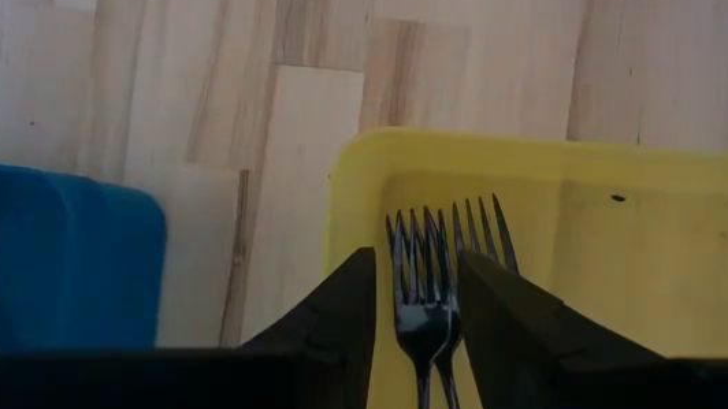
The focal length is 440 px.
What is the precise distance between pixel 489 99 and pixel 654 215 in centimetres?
8.8

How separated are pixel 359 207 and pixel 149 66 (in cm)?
12.5

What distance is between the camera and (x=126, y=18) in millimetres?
221

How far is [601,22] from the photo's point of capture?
0.617 feet

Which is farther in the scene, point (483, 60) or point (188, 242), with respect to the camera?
point (188, 242)

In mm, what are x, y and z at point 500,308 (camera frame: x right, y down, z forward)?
(24, 18, 77)

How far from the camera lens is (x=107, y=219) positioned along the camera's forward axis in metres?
0.175

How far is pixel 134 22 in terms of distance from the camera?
22.0cm

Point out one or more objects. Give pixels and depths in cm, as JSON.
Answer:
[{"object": "yellow tray", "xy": [658, 220], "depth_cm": 18.6}, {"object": "black forks", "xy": [429, 287], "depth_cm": 19.1}]

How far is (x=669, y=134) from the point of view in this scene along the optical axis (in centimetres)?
18.5

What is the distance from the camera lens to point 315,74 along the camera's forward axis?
8.16 inches

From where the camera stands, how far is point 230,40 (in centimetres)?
21.3

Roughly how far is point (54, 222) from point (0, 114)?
63mm

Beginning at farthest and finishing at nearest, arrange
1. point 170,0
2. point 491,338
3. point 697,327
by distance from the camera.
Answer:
1. point 170,0
2. point 697,327
3. point 491,338

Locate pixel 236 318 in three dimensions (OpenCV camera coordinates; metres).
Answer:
(-0.061, 0.054, 0.214)

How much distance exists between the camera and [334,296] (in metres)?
0.077

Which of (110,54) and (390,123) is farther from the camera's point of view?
(110,54)

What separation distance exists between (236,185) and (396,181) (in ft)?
0.251
